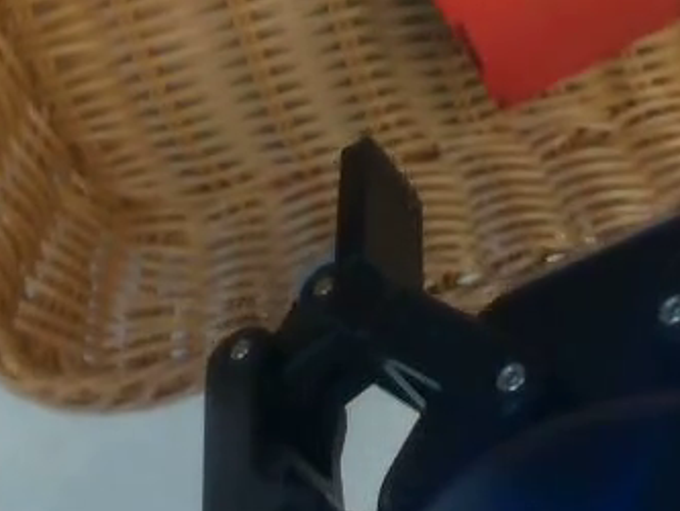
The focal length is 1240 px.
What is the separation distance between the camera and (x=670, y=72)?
1.124 ft

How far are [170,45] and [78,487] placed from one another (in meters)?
0.165

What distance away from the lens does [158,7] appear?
1.099 feet

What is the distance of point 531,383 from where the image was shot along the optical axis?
14.2cm

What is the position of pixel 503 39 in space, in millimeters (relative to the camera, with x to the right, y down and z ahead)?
(38, -50, 287)

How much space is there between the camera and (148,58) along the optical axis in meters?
0.341

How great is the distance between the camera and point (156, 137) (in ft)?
1.152

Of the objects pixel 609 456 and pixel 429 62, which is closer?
pixel 609 456

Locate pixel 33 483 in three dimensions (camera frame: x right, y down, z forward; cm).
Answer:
(-10.1, 7.6, 42.6)

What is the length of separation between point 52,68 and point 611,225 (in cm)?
15.6

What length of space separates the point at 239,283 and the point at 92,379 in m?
0.046

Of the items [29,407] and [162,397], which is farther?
[29,407]

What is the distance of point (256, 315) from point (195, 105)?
0.061 metres

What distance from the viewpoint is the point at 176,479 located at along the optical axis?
425 mm

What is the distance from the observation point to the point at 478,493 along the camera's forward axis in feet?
0.413

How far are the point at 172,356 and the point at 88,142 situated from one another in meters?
0.065

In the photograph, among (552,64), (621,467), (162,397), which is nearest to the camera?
(621,467)

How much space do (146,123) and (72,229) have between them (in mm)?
36

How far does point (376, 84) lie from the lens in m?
0.344

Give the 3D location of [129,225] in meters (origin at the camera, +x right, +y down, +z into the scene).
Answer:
(-0.060, -0.009, 0.361)

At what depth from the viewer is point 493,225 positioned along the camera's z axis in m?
0.333

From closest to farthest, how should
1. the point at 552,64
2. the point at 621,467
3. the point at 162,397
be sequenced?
1. the point at 621,467
2. the point at 552,64
3. the point at 162,397
